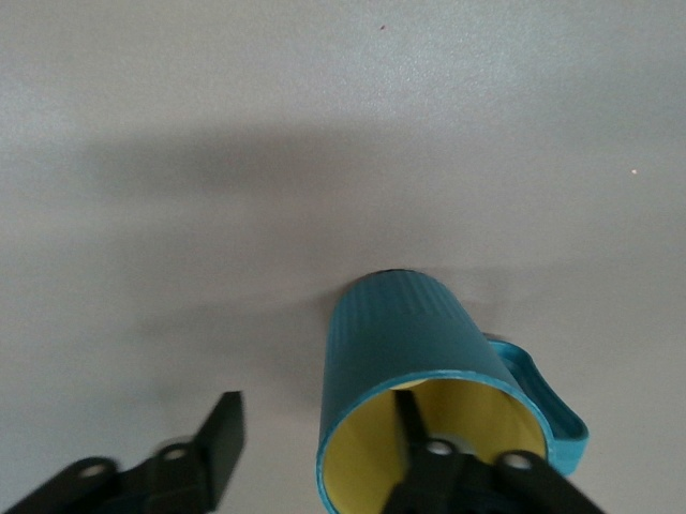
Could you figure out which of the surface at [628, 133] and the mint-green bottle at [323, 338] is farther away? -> No mint-green bottle in view
Give me the depth of the cup at [402, 321]. (Unit: centimeters) -> 15.7 cm
